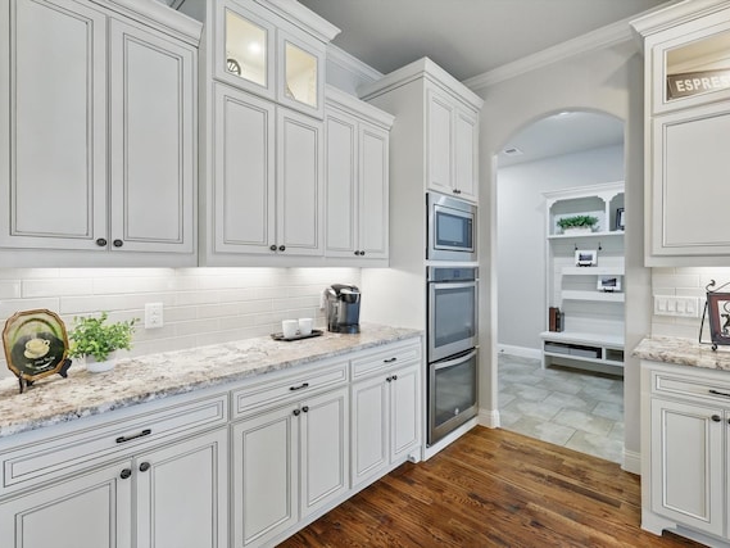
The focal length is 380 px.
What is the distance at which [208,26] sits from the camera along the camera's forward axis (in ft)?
6.12

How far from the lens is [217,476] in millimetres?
1642

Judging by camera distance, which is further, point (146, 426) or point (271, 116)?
point (271, 116)

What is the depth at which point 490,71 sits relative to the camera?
3.22 metres

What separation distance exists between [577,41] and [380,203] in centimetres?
188

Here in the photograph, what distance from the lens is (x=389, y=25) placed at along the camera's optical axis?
104 inches

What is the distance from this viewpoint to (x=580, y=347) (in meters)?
4.79

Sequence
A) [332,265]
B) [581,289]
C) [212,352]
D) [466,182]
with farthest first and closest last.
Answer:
[581,289]
[466,182]
[332,265]
[212,352]

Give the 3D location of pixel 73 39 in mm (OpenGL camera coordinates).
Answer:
(-1130, 914, -1540)

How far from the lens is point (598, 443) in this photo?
2.95 meters

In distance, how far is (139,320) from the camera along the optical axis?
6.46ft

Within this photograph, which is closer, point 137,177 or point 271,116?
point 137,177

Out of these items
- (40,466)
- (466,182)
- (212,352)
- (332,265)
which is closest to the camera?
(40,466)

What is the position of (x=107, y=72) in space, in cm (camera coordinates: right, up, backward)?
(-105, 83, -162)

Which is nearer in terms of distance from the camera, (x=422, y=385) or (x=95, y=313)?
(x=95, y=313)

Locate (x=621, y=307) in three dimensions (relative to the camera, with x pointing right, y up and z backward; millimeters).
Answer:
(3280, -425, -4745)

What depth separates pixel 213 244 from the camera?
1896 mm

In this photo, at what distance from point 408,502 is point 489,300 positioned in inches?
67.8

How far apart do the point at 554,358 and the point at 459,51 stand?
4.16 meters

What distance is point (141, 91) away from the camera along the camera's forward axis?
1.70 metres

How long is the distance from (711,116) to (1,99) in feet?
10.5

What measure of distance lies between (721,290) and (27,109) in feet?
11.5

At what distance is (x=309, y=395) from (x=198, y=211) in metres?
1.07
